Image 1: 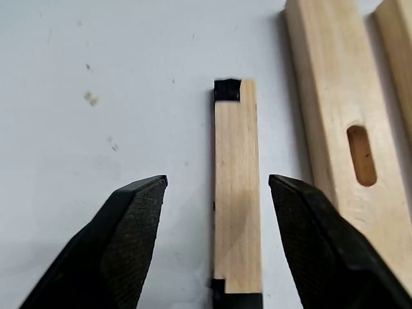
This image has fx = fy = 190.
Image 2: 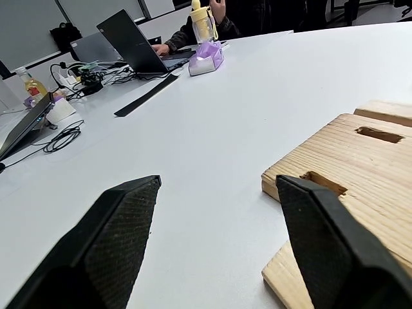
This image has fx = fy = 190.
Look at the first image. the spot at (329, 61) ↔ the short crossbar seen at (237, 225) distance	12 cm
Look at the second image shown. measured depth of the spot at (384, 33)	46 cm
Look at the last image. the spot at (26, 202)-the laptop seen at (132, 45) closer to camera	The spot at (26, 202)
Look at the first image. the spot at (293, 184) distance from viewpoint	8 cm
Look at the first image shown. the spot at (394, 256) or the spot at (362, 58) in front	The spot at (394, 256)
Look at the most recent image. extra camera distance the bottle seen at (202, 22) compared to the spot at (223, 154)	44 cm
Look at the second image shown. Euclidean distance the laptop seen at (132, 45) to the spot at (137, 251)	92 cm
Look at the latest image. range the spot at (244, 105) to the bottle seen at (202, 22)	55 cm
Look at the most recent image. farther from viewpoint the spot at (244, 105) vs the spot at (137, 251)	The spot at (244, 105)
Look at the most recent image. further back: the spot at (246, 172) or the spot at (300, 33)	The spot at (300, 33)
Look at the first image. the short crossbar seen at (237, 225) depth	12 cm
